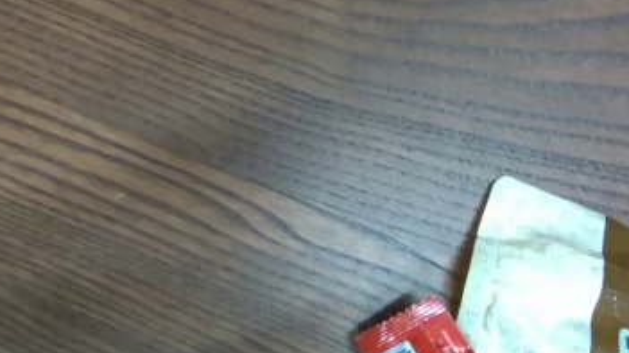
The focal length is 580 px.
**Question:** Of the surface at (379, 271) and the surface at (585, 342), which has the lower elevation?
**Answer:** It's the surface at (379, 271).

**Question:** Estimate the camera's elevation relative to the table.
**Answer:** The camera is at 223 mm.

